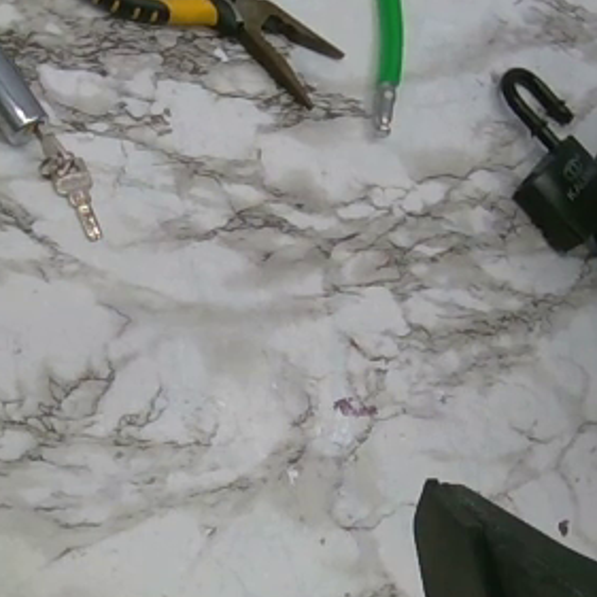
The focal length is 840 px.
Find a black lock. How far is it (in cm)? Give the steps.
Location: (572, 194)
Opposite edges: (517, 200), (587, 151)
Span in pixels = √((587 − 517)² + (200 − 151)²) = 85 px
Actual span ≈ 5.0 cm
Depth = focal length × actual span ÷ span in pixels = 840 × 5.0 ÷ 85 = 49.4 cm
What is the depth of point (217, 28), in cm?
43.7
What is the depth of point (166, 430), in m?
0.39
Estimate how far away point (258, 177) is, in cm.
43.4
